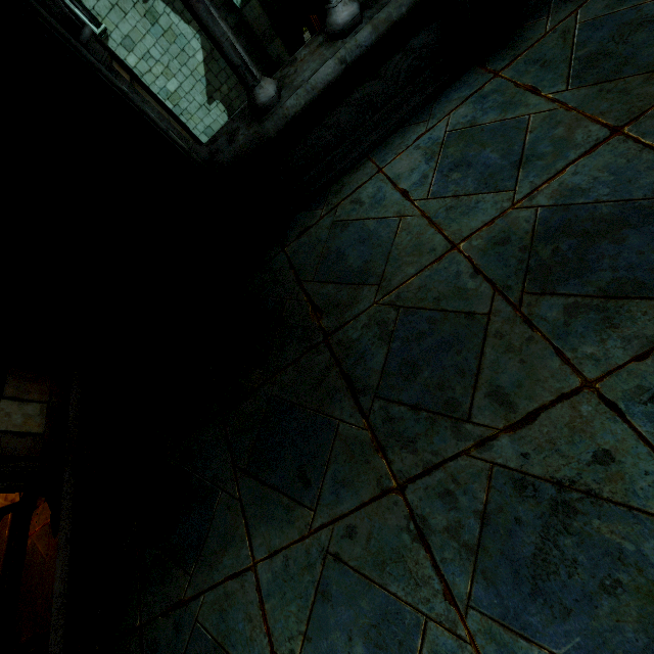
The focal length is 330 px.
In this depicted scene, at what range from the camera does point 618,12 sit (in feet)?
9.11

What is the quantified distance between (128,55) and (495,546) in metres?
15.3

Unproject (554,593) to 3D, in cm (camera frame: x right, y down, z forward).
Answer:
(120, 140, 172)

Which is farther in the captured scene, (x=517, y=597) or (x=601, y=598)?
(x=517, y=597)

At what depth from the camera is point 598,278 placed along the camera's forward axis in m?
2.14

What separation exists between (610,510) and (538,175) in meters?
2.36

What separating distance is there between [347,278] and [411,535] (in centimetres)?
215

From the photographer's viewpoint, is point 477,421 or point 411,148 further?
point 411,148

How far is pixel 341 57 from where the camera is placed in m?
2.94

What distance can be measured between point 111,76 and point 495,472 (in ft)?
13.0

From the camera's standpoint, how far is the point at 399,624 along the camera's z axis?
6.56 ft

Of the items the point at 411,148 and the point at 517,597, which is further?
the point at 411,148

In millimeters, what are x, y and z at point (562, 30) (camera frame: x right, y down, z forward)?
(2158, -2720, 2996)

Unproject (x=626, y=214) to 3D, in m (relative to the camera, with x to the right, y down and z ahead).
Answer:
(2.01, -0.76, 2.20)

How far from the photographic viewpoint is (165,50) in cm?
1084

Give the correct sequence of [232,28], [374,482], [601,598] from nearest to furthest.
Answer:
[601,598] < [374,482] < [232,28]

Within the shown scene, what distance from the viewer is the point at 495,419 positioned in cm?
214

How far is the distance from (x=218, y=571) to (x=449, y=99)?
4.95 meters

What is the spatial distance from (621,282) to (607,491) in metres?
1.26

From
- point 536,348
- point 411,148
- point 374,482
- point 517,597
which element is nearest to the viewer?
point 517,597

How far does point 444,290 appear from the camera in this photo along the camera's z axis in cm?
265

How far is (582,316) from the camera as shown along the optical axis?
211 centimetres

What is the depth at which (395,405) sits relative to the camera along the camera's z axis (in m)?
2.50
